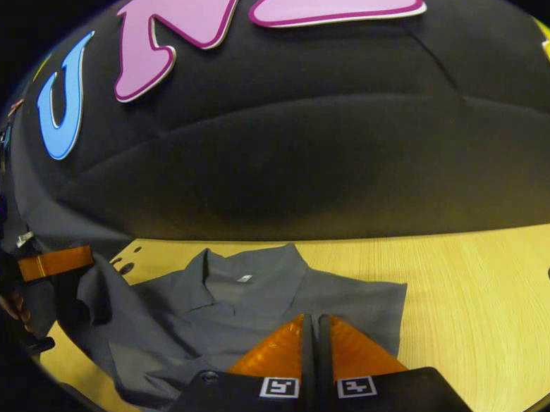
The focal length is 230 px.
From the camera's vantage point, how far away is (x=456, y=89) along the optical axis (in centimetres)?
13.0

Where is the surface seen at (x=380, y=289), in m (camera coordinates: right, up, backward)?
(0.110, -0.101, -0.206)

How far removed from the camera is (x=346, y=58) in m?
0.15

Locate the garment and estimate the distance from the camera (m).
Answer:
(224, 312), 0.262 m

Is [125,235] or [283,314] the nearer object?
[283,314]

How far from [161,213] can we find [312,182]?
31.6 centimetres

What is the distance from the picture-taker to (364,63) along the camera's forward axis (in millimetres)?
147

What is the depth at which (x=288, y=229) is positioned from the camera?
34.5 centimetres

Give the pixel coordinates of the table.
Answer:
(492, 340)

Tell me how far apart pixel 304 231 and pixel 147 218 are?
0.35 metres

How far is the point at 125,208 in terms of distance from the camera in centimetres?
44.6

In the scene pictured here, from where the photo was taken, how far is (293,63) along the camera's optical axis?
0.542ft

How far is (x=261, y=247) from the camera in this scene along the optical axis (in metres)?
0.38

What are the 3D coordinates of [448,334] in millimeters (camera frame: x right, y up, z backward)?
(167, -145, -140)

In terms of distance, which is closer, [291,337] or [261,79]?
[291,337]

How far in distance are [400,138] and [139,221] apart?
55.1cm

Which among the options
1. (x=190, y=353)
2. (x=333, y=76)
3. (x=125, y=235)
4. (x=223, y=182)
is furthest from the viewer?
(x=125, y=235)

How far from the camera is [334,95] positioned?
0.586ft

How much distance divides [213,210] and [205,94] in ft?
0.68
